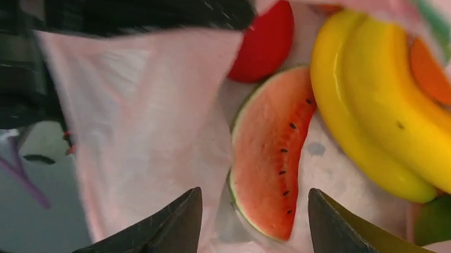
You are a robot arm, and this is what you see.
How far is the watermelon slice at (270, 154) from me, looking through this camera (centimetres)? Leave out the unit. 25.9
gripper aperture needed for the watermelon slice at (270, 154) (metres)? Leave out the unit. 0.059
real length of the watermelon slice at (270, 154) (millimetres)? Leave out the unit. 133
